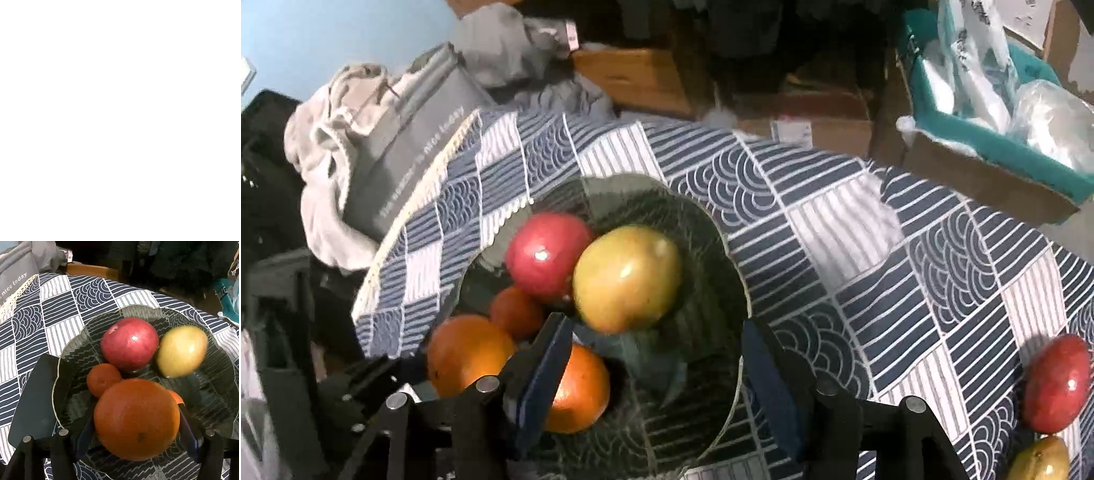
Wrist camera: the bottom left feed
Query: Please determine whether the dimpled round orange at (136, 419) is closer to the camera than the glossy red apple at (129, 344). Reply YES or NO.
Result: YES
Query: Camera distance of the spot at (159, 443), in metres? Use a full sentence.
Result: From the viewpoint of this photo, the spot at (159, 443) is 0.07 metres away.
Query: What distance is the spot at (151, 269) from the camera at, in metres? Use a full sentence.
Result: The camera sees the spot at (151, 269) at a depth of 0.40 metres.
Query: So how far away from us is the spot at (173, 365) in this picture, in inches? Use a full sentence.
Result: From where the picture was taken, the spot at (173, 365) is about 6 inches away.
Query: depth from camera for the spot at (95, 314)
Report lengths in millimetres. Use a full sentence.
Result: From where the picture was taken, the spot at (95, 314) is about 241 millimetres away.
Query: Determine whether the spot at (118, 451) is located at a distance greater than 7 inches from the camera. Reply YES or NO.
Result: NO
